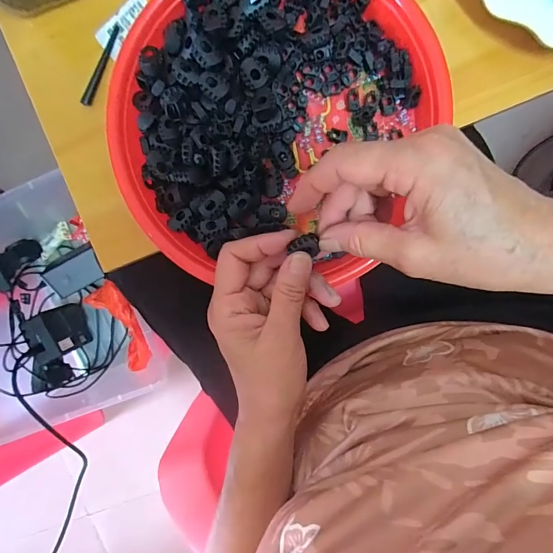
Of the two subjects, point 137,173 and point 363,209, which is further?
point 137,173

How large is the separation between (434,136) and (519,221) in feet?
0.177

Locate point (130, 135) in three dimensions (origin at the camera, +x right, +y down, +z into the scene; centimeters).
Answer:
(-11.0, -10.6, 28.3)

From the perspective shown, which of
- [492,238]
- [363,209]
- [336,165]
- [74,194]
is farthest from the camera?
[74,194]

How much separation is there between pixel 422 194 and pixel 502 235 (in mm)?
39

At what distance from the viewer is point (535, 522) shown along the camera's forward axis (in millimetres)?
162

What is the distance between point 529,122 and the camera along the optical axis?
29.65 inches

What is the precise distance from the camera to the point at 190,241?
29.8 cm

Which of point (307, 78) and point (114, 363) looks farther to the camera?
point (114, 363)

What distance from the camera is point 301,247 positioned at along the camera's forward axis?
23.6 cm

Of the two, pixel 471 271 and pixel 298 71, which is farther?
pixel 298 71

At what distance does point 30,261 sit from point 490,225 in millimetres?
692

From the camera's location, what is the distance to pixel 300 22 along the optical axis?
11.05 inches

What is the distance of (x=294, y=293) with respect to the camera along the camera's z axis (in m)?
0.237

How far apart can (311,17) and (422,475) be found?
305 mm

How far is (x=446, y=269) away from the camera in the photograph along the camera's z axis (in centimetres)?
18.3

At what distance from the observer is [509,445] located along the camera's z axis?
0.195 metres

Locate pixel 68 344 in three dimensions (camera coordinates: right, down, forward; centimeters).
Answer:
(-32.2, 10.5, 58.2)

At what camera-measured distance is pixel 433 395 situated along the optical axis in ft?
0.825

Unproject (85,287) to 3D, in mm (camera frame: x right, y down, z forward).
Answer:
(-307, 17, 605)

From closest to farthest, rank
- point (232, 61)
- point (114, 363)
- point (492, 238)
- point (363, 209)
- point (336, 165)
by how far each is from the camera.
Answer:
1. point (492, 238)
2. point (336, 165)
3. point (363, 209)
4. point (232, 61)
5. point (114, 363)

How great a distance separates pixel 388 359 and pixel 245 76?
241 millimetres

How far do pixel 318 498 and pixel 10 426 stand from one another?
54.1 centimetres
